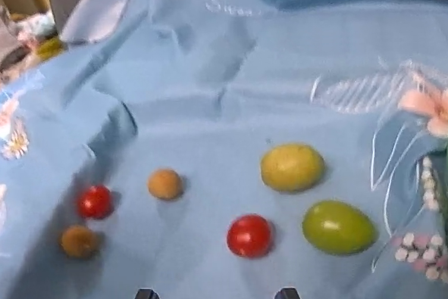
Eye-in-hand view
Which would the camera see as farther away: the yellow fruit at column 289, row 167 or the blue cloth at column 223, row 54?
The blue cloth.
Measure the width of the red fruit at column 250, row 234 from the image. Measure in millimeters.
28 mm.
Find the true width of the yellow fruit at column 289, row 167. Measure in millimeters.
46 mm.
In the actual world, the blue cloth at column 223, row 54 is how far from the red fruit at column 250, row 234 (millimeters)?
240 mm.
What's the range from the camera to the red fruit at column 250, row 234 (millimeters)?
229 mm.
